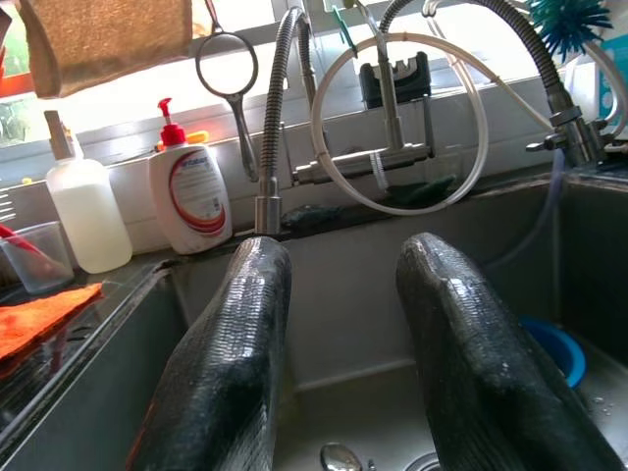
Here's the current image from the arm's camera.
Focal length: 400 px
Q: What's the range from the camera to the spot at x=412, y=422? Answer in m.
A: ~0.462 m.
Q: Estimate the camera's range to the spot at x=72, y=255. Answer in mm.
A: ~510 mm.
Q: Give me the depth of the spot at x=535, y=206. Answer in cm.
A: ~51.8 cm.
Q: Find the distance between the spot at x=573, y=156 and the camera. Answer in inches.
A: ~13.8 in.
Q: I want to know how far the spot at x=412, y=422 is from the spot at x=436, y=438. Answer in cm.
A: ~44.0 cm.
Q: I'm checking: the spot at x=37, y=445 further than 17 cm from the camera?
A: Yes.
